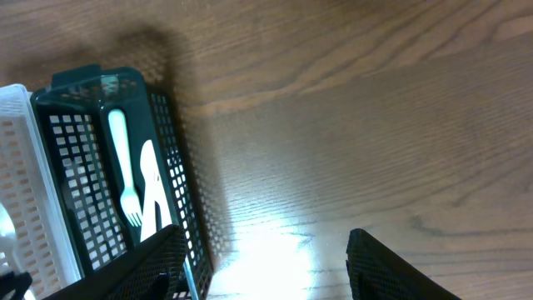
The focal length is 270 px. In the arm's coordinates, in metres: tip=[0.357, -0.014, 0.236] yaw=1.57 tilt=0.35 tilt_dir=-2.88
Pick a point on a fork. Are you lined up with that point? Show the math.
Fork: pixel (130, 205)
Spot straight below the gripper: (284, 159)
Gap right in the image ~ -0.201 m
Gap up in the image ~ -0.062 m
Image right, in the arm's axes = (cos(yaw), sin(yaw)) = (cos(1.57), sin(1.57)) = (0.001, 1.000)
Image up, in the arm's axes = (-sin(yaw), cos(yaw)) = (-1.000, 0.001)
Move = gap right * image right + gap up * image up = -0.201 * (0.001, 1.000) + (-0.062) * (-1.000, 0.001) = (0.062, -0.201) m
Target = tip + move = (0.357, -0.014) + (0.062, -0.201) = (0.419, -0.215) m
Distance to move = sqrt(0.062**2 + (-0.201)**2) = 0.210 m
Lined up (within 0.02 m)? 0.210 >= 0.02, so no
